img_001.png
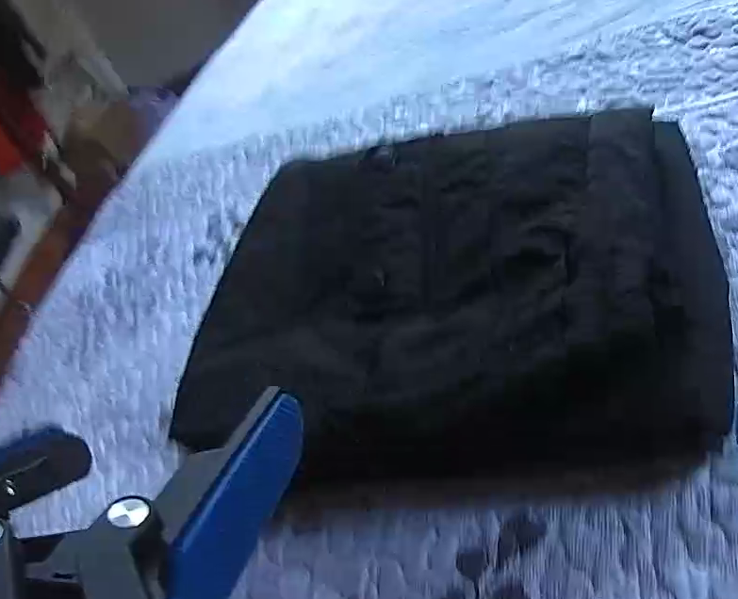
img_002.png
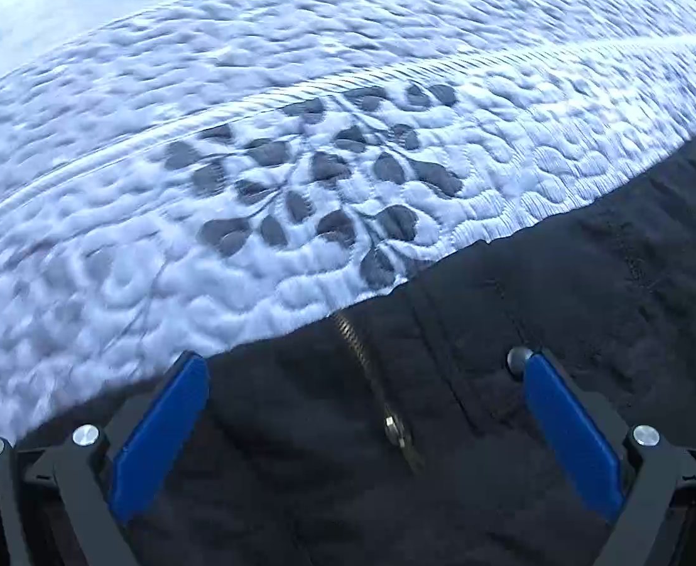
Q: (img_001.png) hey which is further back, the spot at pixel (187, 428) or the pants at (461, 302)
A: spot at pixel (187, 428)
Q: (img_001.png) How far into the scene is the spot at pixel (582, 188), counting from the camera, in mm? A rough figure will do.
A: 254
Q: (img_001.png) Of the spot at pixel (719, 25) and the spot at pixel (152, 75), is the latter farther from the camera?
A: yes
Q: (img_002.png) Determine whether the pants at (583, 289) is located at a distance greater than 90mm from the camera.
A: yes
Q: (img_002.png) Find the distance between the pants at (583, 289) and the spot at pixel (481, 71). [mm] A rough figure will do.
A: 178
